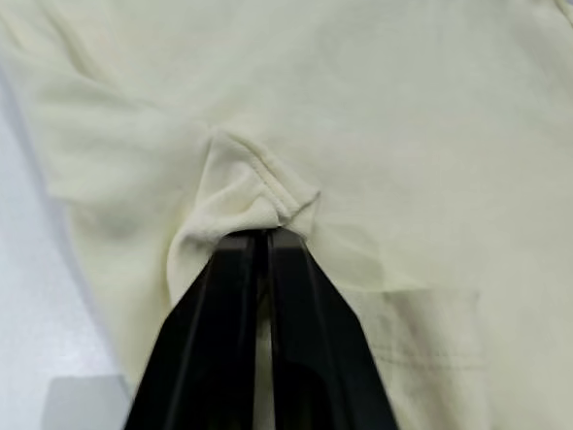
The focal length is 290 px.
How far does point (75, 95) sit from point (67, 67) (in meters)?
0.013

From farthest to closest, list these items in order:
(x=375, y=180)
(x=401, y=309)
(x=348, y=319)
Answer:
(x=375, y=180)
(x=401, y=309)
(x=348, y=319)

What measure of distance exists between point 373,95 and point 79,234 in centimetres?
13.1

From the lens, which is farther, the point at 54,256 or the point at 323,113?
the point at 323,113

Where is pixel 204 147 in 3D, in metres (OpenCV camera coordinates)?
(-0.028, -0.023, 0.100)

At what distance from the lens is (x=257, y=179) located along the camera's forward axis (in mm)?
101

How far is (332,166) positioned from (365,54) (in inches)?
2.79

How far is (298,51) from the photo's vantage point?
5.27 inches

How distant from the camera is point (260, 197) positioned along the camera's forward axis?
9.7 centimetres

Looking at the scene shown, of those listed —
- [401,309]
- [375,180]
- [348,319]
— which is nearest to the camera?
[348,319]

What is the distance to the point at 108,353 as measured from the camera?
85mm

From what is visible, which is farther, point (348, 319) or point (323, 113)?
point (323, 113)

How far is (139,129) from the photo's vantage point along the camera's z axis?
0.098 metres

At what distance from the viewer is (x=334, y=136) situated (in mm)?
123

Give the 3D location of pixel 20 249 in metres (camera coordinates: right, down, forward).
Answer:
(-0.085, 0.011, 0.093)

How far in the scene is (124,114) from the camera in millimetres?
100

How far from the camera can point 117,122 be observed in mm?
98

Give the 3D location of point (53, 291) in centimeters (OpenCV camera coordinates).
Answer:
(-7.3, 2.4, 9.0)

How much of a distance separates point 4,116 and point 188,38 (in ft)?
0.238

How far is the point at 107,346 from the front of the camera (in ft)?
0.280

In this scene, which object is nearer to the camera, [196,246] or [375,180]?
[196,246]

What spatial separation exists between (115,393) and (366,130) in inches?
5.18

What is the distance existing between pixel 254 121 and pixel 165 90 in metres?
0.034
